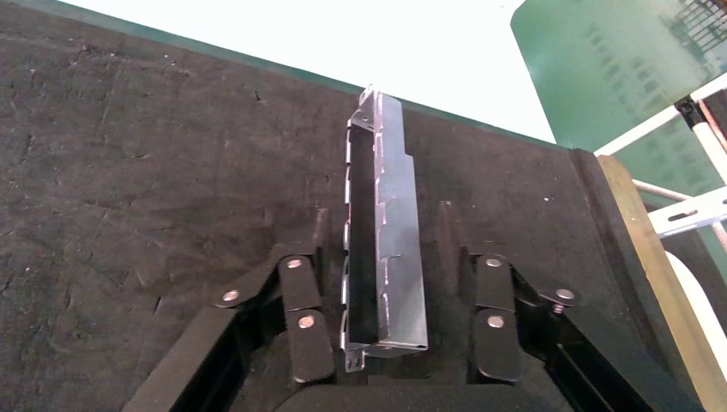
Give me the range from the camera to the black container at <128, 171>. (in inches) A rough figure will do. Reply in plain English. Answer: In this image, the depth of the black container at <128, 171> is roughly 6 in.
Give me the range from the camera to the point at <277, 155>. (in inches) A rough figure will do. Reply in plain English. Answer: In this image, the depth of the point at <277, 155> is roughly 7 in.
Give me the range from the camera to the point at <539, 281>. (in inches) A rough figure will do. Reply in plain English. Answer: In this image, the depth of the point at <539, 281> is roughly 4 in.
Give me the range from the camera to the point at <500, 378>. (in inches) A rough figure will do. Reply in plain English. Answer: In this image, the depth of the point at <500, 378> is roughly 3 in.
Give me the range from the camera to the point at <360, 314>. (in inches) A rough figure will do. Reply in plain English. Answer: In this image, the depth of the point at <360, 314> is roughly 6 in.
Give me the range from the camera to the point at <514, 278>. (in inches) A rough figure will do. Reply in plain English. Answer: In this image, the depth of the point at <514, 278> is roughly 5 in.
